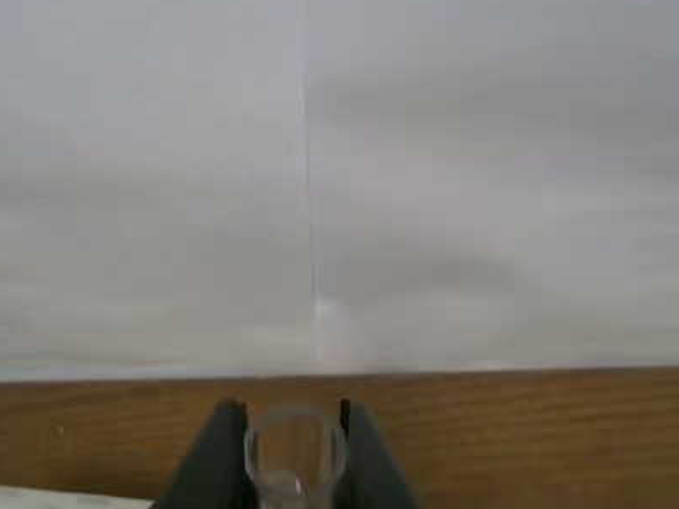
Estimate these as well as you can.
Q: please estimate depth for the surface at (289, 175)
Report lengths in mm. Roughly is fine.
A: 265 millimeters.
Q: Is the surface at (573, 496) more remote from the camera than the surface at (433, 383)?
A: No.
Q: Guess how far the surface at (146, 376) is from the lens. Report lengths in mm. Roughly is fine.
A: 338 millimeters.
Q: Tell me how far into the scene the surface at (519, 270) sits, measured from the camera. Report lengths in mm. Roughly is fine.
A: 300 millimeters.
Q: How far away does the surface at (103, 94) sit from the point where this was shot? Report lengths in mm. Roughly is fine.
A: 239 millimeters.
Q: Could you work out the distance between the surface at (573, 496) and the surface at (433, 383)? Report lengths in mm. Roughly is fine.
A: 91 millimeters.
